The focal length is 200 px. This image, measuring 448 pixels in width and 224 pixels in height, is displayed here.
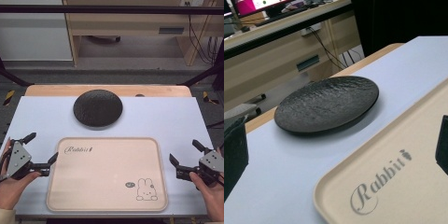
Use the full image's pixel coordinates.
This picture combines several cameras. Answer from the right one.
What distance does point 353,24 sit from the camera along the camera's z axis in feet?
5.667

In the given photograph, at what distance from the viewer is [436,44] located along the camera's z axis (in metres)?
0.571

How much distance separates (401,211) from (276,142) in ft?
0.758

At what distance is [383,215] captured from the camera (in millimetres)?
201

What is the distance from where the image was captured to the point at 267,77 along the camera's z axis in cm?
142.3

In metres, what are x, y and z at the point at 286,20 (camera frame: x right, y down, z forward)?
(-0.349, -0.634, 1.381)

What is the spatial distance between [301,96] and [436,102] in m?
0.265

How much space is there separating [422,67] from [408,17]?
1016 millimetres

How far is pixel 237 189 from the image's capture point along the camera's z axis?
10.85 inches

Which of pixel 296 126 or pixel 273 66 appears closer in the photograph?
pixel 296 126

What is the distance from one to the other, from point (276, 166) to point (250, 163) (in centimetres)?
5.3

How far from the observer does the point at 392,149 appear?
0.891 ft

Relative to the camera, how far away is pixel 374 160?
0.261 m

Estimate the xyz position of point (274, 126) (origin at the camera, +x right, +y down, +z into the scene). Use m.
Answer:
(-0.124, 0.029, 0.400)

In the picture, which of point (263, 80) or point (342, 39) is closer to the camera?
point (263, 80)

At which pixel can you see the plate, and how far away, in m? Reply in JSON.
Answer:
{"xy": [327, 103], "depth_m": 0.415}

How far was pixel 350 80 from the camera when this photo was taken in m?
0.453

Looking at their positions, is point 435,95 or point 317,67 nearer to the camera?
point 435,95
